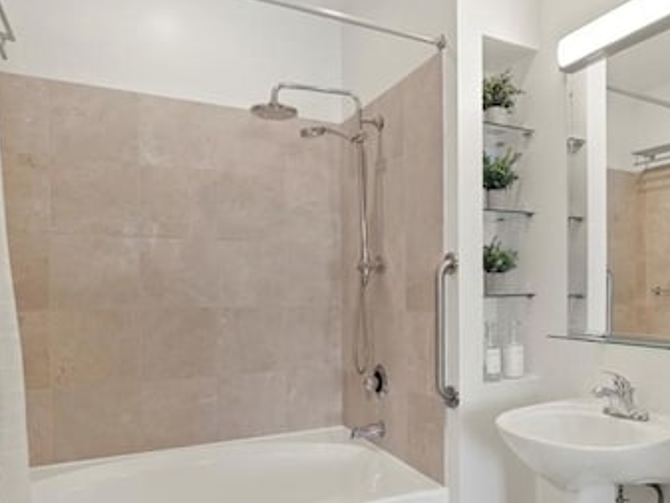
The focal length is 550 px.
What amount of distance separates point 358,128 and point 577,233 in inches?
51.8

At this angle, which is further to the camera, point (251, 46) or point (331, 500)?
point (251, 46)

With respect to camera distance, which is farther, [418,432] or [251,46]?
[251,46]

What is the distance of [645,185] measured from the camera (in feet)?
5.38

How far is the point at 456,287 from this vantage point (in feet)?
6.44

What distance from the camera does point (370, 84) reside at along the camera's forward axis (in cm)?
273

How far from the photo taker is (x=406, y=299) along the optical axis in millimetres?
2333

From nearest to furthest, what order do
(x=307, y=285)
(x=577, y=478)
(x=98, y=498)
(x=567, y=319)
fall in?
1. (x=577, y=478)
2. (x=567, y=319)
3. (x=98, y=498)
4. (x=307, y=285)

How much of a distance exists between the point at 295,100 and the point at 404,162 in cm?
89

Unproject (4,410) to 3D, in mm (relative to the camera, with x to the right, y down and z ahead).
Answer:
(-758, 387, 1498)

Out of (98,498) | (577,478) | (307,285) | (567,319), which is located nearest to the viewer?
(577,478)

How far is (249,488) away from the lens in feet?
8.45

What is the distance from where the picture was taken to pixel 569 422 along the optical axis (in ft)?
5.36

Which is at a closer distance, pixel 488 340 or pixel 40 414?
pixel 488 340

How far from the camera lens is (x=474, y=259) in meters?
1.97

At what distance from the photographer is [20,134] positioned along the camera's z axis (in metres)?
2.62

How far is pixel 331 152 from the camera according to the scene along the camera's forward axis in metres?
3.04

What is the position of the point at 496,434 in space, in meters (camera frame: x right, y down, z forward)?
(0.61, 0.69, 1.96)

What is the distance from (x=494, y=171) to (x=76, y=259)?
1.79 metres

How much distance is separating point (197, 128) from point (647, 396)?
2.27m

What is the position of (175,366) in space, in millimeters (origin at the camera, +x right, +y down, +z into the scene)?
(-695, 540, 2733)

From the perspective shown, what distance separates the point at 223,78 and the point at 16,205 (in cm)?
103

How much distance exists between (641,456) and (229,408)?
199cm
